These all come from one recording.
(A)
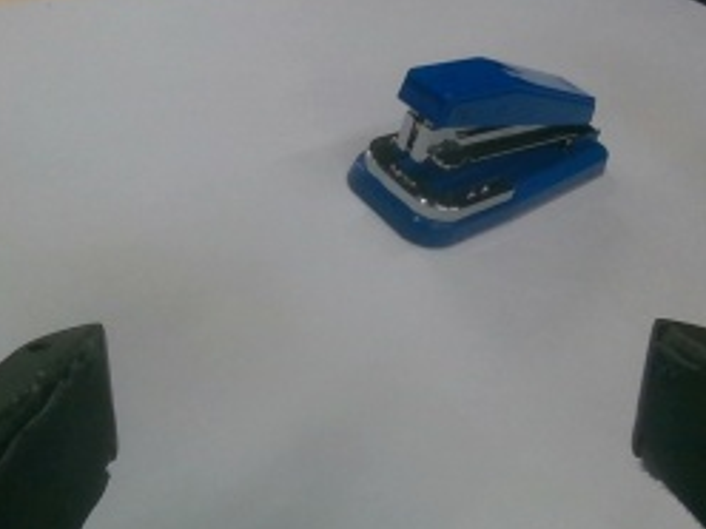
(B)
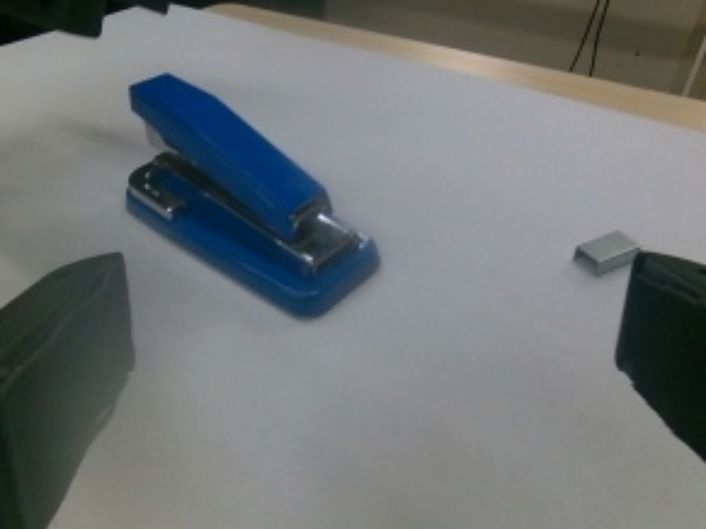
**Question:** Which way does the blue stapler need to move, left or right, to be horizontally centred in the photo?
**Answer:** right

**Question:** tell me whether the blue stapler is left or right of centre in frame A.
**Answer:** right

